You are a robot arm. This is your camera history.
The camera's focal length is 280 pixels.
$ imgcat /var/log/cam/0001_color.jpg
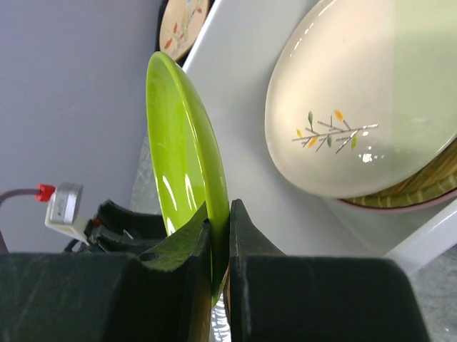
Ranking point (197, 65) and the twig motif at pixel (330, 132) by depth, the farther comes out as point (197, 65).
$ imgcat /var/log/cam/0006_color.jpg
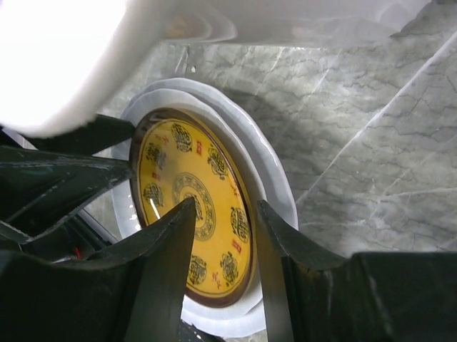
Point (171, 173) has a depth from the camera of 228 millimetres.
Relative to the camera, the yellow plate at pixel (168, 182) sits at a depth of 235 millimetres.
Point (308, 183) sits 195 millimetres from the camera.
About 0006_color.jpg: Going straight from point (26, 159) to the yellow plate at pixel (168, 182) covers 99 millimetres.
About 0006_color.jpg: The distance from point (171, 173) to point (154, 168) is 22 millimetres.
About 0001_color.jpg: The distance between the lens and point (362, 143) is 234 millimetres.
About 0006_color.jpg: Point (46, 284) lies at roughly 38 millimetres from the camera.
